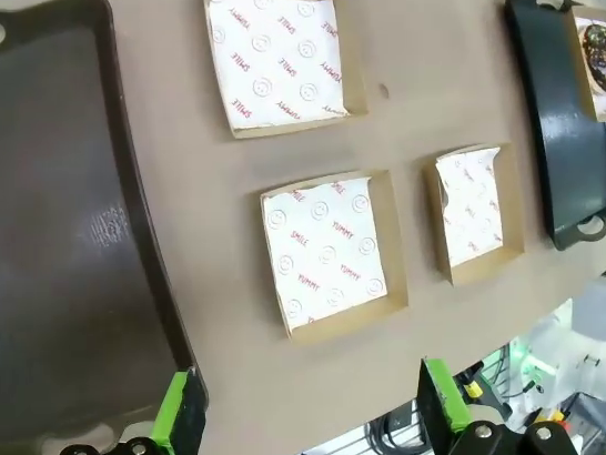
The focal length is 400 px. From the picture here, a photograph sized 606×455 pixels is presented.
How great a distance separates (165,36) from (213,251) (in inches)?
7.86

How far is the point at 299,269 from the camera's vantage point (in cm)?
37.8

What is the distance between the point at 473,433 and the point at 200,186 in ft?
0.982

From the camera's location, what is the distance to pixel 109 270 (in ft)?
1.025

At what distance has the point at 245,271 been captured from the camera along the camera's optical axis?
0.360 metres

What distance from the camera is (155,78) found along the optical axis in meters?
0.318

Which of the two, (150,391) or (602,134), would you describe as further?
(602,134)

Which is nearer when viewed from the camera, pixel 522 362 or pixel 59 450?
pixel 59 450

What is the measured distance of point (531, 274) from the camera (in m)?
0.509

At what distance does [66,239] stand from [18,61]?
166mm

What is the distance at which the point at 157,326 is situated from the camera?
0.331 metres

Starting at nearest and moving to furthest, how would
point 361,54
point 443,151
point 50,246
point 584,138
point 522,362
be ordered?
1. point 50,246
2. point 361,54
3. point 443,151
4. point 584,138
5. point 522,362

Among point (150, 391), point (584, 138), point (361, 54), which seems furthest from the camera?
point (584, 138)

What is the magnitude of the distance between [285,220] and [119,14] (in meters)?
0.247

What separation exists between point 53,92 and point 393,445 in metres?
0.701

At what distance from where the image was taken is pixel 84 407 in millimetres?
307

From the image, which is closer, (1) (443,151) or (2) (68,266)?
(2) (68,266)

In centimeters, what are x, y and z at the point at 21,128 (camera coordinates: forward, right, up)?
(27.6, -23.9, 8.7)

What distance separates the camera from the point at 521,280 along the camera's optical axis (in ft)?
1.645

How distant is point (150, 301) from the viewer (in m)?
0.327

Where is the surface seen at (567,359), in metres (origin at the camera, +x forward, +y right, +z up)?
(0.645, 0.525, -0.256)

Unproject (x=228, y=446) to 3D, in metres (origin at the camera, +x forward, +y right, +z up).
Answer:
(0.364, -0.078, -0.223)

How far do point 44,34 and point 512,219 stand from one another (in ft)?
1.821
